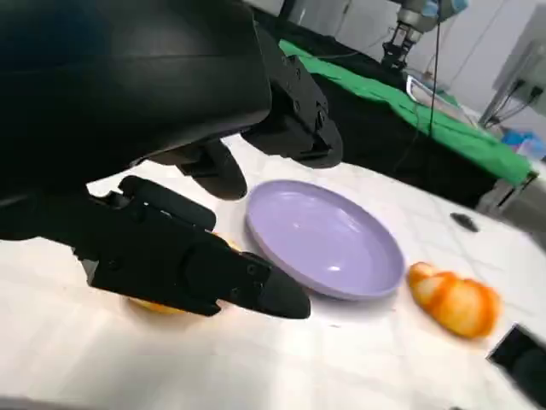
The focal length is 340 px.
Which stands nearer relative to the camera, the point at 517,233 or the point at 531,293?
the point at 531,293

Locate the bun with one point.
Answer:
(158, 305)

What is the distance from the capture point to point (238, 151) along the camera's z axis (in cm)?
53.7

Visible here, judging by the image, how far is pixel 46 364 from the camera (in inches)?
7.88

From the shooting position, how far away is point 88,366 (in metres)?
0.21

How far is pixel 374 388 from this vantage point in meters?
0.27

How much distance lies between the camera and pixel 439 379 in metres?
0.30

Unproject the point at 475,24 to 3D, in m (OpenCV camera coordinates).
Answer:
(1.104, -1.018, 1.851)

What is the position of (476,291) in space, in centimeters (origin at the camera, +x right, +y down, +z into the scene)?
(21.0, 9.1, 35.3)

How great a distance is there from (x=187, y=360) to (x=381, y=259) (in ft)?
0.85

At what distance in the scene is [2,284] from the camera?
230mm

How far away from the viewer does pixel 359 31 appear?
1.90m

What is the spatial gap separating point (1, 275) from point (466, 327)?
413 mm

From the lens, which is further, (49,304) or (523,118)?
(523,118)

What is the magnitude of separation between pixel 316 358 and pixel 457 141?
808mm

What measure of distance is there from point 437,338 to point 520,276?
299 millimetres

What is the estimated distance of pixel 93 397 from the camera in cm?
19.5

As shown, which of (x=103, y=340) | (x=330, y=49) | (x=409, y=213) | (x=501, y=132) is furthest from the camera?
(x=501, y=132)
